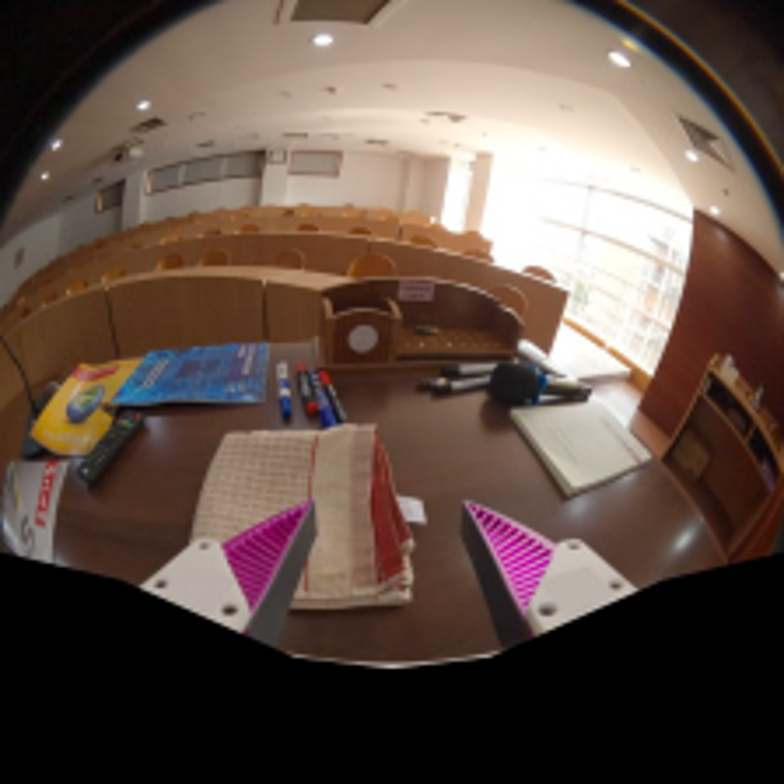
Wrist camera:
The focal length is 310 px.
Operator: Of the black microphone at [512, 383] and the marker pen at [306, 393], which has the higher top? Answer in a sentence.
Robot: It's the black microphone.
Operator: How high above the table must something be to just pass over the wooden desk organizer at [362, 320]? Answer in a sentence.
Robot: Its top is 5.0 in up.
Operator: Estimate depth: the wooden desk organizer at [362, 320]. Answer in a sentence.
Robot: The wooden desk organizer at [362, 320] sits about 19.3 in away.
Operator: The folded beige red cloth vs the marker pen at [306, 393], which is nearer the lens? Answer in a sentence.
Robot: The folded beige red cloth is nearer the lens.
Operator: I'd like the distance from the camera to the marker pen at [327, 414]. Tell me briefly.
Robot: Around 15.8 in.
